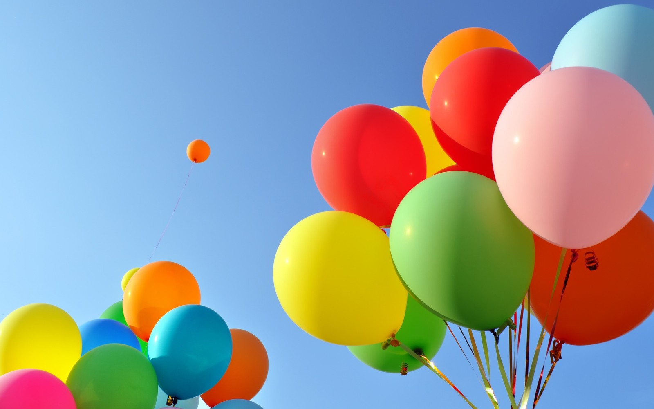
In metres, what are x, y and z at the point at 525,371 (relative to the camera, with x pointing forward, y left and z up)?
(2.78, -1.11, -0.93)

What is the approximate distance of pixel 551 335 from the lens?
285 cm

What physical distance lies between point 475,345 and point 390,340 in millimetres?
531

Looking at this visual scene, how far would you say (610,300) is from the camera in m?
2.77

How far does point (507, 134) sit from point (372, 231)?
103 centimetres

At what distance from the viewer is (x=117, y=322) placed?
4.39 m

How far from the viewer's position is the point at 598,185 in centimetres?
212

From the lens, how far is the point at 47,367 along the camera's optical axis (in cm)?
368

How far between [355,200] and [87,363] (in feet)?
7.24

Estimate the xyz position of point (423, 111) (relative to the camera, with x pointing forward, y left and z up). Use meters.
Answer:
(3.90, -0.75, 0.73)

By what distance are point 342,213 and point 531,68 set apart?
142 cm

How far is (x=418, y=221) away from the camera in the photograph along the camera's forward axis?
2570 mm

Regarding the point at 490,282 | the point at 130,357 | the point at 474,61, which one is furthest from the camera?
the point at 130,357

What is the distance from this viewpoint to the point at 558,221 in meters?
2.22

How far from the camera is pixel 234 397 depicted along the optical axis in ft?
14.5

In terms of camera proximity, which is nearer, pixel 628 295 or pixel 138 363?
pixel 628 295

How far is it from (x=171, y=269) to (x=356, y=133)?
2585 mm

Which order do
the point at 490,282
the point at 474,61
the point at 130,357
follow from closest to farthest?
the point at 490,282
the point at 474,61
the point at 130,357

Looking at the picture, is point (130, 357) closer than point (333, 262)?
No

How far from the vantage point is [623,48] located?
2.73m

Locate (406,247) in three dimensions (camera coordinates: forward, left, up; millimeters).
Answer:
(2611, -414, -226)

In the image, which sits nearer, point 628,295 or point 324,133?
point 628,295

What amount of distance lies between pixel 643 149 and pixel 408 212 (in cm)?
109
